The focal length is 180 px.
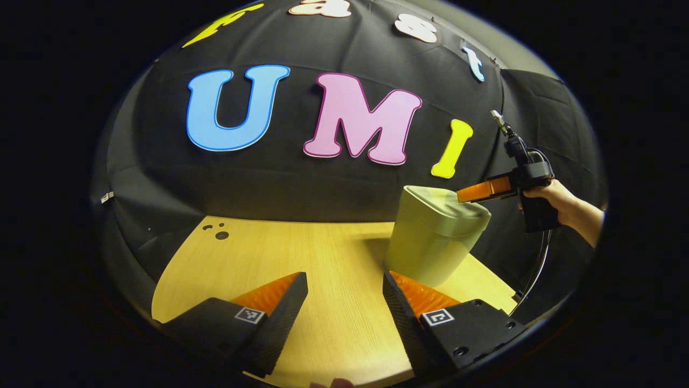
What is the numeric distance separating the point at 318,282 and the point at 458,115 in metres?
0.864

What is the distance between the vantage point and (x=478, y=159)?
0.675 meters

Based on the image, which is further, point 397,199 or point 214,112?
point 397,199

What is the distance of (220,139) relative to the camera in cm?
37.0

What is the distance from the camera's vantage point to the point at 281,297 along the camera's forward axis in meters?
0.095

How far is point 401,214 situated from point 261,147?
441 mm

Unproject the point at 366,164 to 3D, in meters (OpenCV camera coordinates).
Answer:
(0.070, -0.120, 0.558)

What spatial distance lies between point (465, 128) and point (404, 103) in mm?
354

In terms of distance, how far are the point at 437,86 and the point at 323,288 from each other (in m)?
0.849

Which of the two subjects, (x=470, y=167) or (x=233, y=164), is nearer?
(x=233, y=164)

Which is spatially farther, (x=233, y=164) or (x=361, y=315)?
(x=233, y=164)

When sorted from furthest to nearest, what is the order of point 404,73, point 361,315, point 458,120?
point 458,120
point 404,73
point 361,315

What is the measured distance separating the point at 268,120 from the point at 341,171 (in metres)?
0.287

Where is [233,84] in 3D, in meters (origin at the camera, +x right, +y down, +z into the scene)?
(-0.308, -0.352, 0.300)

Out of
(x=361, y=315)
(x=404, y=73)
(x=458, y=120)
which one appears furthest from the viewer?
(x=458, y=120)

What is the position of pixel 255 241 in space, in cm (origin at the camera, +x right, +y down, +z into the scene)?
(-30.0, 16.9, 50.7)

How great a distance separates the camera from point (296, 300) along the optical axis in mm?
106

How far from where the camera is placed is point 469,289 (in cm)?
37.3

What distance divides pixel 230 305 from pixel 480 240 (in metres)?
1.141

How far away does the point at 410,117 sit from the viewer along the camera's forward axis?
0.489 m

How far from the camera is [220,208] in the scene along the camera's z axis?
1.699 ft

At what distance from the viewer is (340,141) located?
19.32 inches

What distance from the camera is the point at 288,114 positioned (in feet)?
1.337
